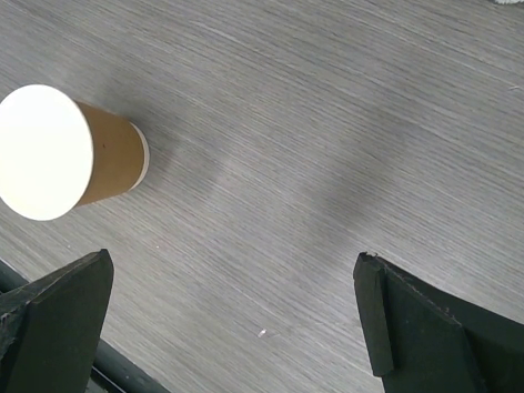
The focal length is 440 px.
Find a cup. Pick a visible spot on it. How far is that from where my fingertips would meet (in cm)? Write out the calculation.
Where the fingertips would meet: at (233, 265), depth ≈ 14.9 cm
Cup: at (60, 154), depth ≈ 27.7 cm
Forward = object depth − fingertip depth = 27.7 − 14.9 = 12.8 cm
Right of the fingertips ≈ -11.3 cm
Down from the fingertips ≈ -5.5 cm
Distance = √(forward² + right² + down²) = √(12.8² + (-11.3)² + (-5.5)²) = 17.9 cm
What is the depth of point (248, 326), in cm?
34.4
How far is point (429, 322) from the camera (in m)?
0.10
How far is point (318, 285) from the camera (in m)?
0.32
